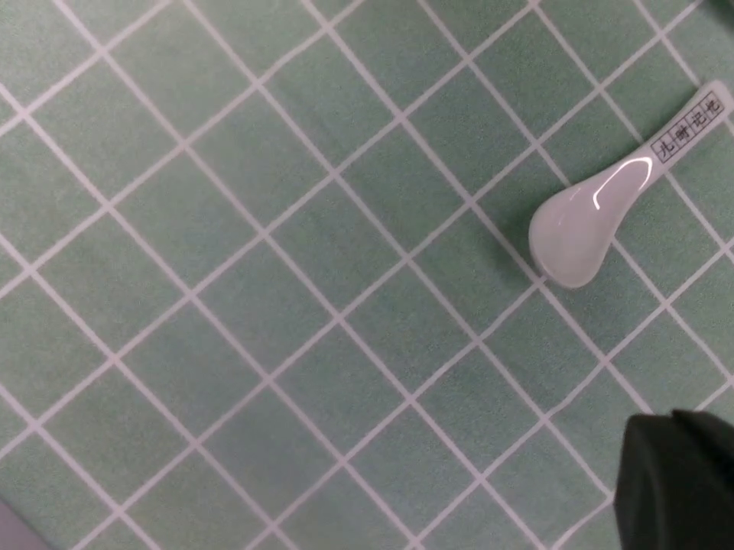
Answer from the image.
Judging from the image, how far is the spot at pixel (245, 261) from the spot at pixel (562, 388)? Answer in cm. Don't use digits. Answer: fifteen centimetres
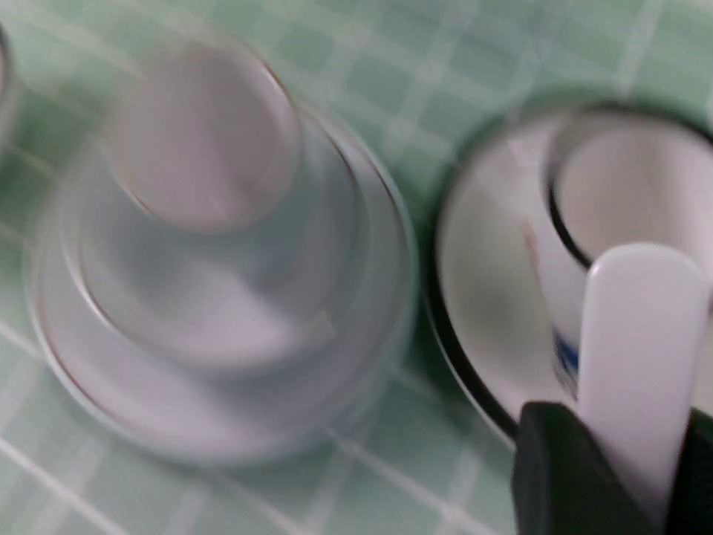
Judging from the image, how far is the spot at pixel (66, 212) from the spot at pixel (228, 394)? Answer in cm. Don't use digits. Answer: thirteen centimetres
